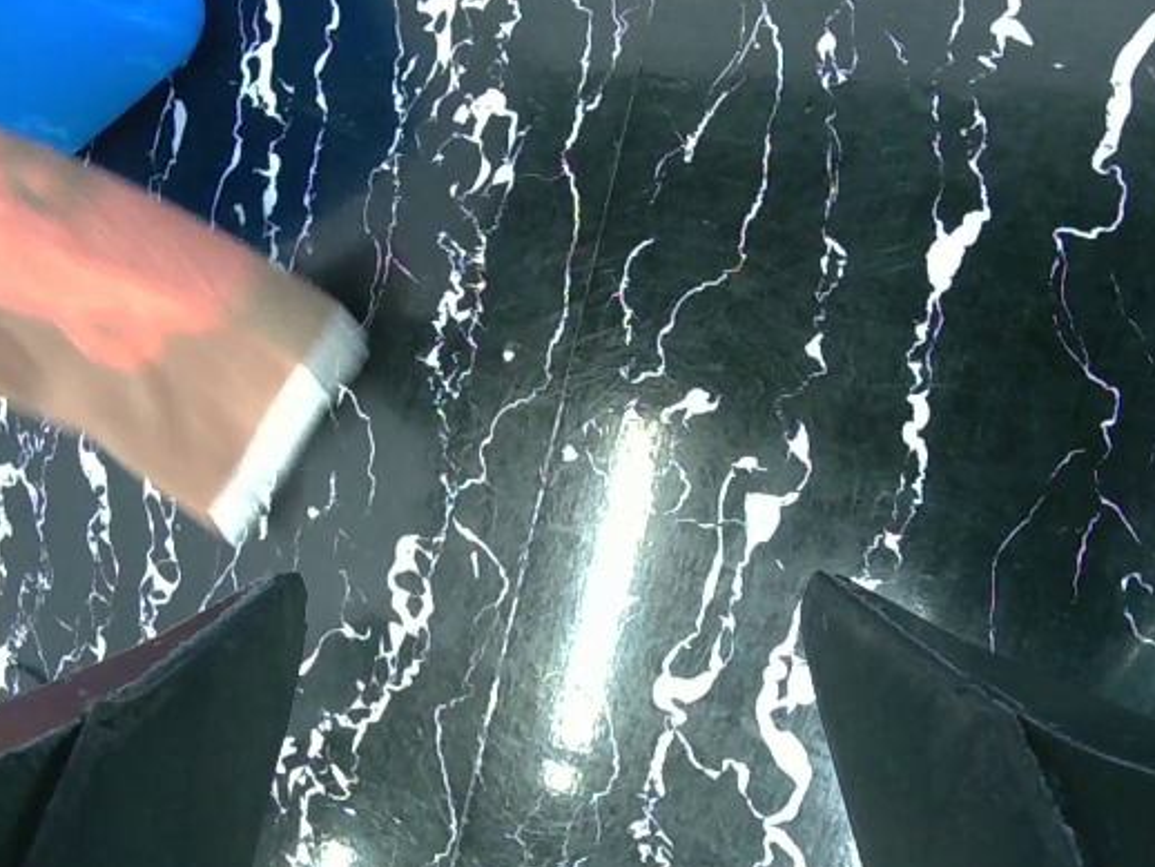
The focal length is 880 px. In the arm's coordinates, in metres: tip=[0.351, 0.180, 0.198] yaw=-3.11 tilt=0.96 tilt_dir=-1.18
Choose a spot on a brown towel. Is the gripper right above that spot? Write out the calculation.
Brown towel: at (10, 270)
Going straight down, the gripper lands at: (785, 533)
Gap right in the picture ≈ -0.236 m
Gap up in the picture ≈ 0.093 m
Picture right, in the arm's axes = (cos(yaw), sin(yaw)) = (cos(-3.11), sin(-3.11)) = (-1.000, -0.032)
Picture up, in the arm's axes = (-sin(yaw), cos(yaw)) = (0.032, -1.000)
Move = gap right × picture right + gap up × picture up = -0.236 × (-1.000, -0.032) + 0.093 × (0.032, -1.000) = (0.239, -0.085) m
Goal = tip + move = (0.351, 0.180) + (0.239, -0.085) = (0.590, 0.095) m
Length of the move = √(0.239² + (-0.085)²) = 0.254 m
Lined up (within 0.02 m)? 0.254 ≥ 0.02, so no
